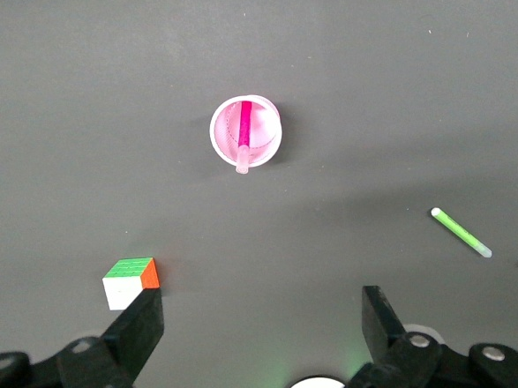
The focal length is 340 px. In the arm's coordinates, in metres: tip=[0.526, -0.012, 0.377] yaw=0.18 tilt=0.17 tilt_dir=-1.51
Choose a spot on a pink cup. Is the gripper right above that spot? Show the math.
Pink cup: at (266, 134)
Where the gripper would land: (283, 157)
Gap right in the picture: about -0.026 m
Gap up in the picture: about 0.036 m
Picture right, in the arm's axes = (cos(yaw), sin(yaw)) = (cos(0.18), sin(0.18)) = (0.984, 0.179)
Picture up, in the arm's axes = (-sin(yaw), cos(yaw)) = (-0.179, 0.984)
Move = gap right * picture right + gap up * picture up = -0.026 * (0.984, 0.179) + 0.036 * (-0.179, 0.984) = (-0.032, 0.031) m
New position = tip + move = (0.526, -0.012) + (-0.032, 0.031) = (0.494, 0.019) m
Distance to move = sqrt((-0.032)^2 + 0.031^2) = 0.045 m
Lined up (within 0.02 m)? 0.045 >= 0.02, so no
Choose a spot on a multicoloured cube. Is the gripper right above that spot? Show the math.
Multicoloured cube: at (132, 275)
Where the gripper would land: (283, 157)
Gap right in the picture: about -0.239 m
Gap up in the picture: about -0.176 m
Picture right, in the arm's axes = (cos(yaw), sin(yaw)) = (cos(0.18), sin(0.18)) = (0.984, 0.179)
Picture up, in the arm's axes = (-sin(yaw), cos(yaw)) = (-0.179, 0.984)
Move = gap right * picture right + gap up * picture up = -0.239 * (0.984, 0.179) + (-0.176) * (-0.179, 0.984) = (-0.204, -0.216) m
New position = tip + move = (0.526, -0.012) + (-0.204, -0.216) = (0.322, -0.228) m
Distance to move = sqrt((-0.204)^2 + (-0.216)^2) = 0.297 m
Lined up (within 0.02 m)? 0.297 >= 0.02, so no
